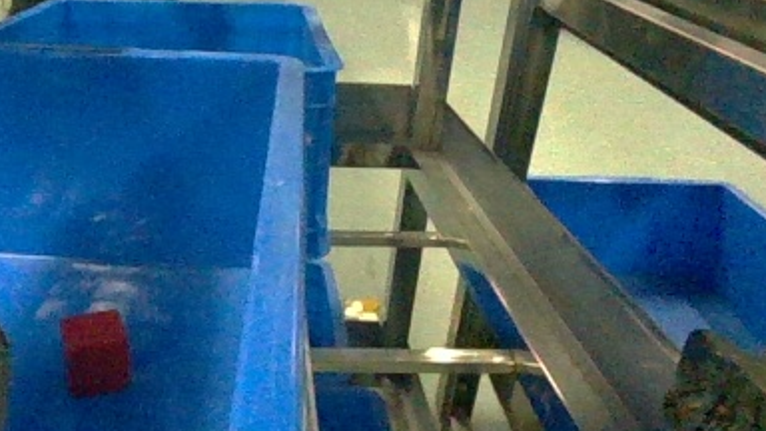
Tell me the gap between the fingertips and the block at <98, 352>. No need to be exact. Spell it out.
Fifteen inches.
